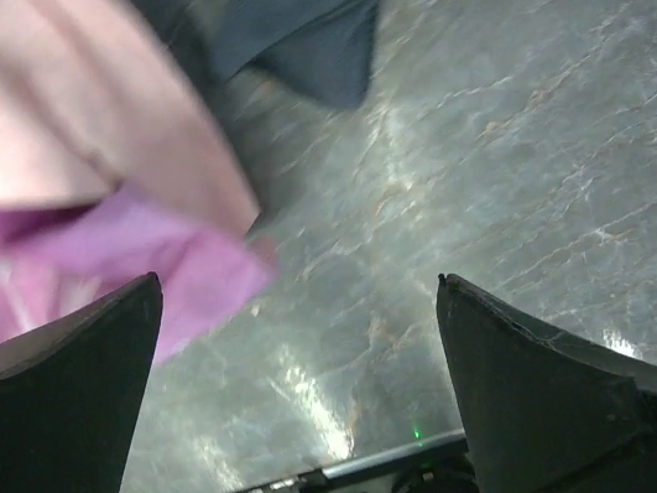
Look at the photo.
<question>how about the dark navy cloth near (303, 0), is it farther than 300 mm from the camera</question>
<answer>No.</answer>
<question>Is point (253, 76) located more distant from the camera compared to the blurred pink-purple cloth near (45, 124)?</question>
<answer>Yes.</answer>
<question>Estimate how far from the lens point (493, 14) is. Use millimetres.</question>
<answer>212</answer>
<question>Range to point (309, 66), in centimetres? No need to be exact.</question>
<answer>21</answer>
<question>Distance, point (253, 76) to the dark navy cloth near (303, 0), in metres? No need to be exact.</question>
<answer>0.05</answer>
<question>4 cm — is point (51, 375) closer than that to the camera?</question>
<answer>No.</answer>
